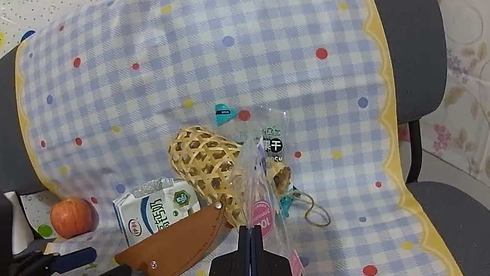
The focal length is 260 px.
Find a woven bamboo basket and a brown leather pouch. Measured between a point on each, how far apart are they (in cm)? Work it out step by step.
Woven bamboo basket: at (204, 158), depth ~ 27.4 cm
Brown leather pouch: at (174, 248), depth ~ 25.4 cm
Offset across the image ~ 10.0 cm
Depth offset = 27.4 - 25.4 = 2.0 cm
Distance = sqrt(offset across the image**2 + depth offset**2) = sqrt(10.0**2 + 2.0**2) = 10.2 cm
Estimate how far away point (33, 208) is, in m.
0.495
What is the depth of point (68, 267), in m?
0.211
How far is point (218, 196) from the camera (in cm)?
25.8
